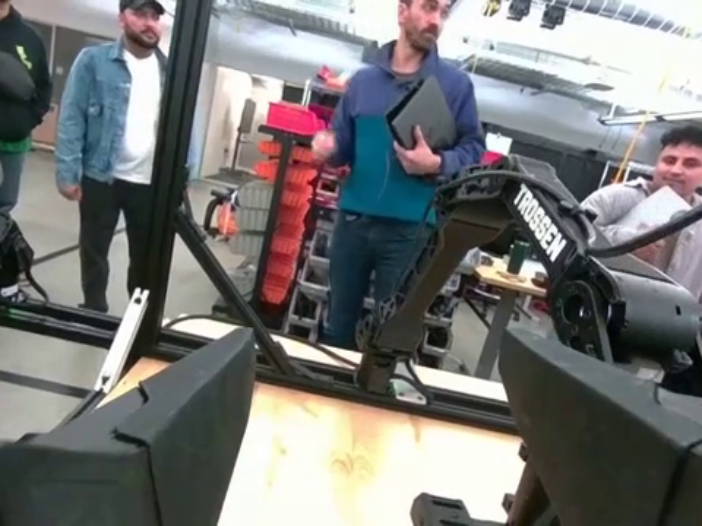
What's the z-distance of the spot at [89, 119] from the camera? 196.5 cm
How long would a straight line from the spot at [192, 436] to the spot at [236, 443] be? 2.2 cm
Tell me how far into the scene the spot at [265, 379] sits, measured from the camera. 71.3 cm
